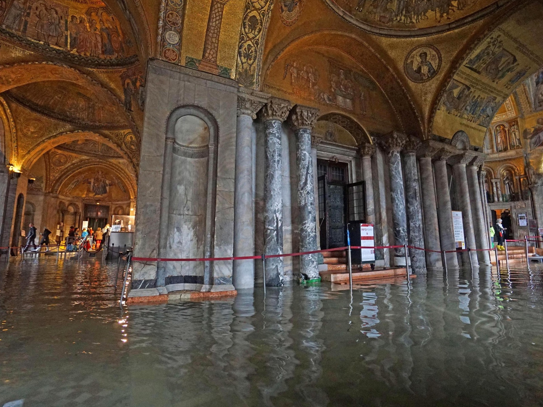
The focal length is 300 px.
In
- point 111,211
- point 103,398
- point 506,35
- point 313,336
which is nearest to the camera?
point 103,398

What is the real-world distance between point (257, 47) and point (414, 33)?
6256 mm

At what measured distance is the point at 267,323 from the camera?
3.57m

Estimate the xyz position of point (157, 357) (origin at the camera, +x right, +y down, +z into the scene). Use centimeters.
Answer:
(-91, 124, 250)

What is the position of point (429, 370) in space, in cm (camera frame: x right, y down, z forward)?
(110, 116, 205)

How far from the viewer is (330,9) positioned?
9073 millimetres

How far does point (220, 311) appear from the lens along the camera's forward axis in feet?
14.6

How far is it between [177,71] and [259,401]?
6637 millimetres

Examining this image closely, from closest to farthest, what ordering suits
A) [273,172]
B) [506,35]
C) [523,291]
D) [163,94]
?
1. [523,291]
2. [163,94]
3. [273,172]
4. [506,35]

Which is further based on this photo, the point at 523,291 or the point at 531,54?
the point at 531,54

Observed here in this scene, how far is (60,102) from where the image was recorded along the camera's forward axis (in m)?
16.8

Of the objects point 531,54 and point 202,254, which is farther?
point 531,54

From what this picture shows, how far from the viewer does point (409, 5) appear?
9689mm

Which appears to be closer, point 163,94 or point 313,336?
point 313,336

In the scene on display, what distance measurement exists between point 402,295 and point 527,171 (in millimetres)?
23269

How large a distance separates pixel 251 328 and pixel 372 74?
1122 centimetres

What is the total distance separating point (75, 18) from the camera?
1164cm

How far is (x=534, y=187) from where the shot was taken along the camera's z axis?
821 inches

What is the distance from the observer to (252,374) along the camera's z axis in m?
2.11

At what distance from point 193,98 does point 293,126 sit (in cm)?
344

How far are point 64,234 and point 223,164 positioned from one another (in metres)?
26.1

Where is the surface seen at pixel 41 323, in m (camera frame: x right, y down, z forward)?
(-2.64, 1.38, 3.67)

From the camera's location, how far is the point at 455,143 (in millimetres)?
12172
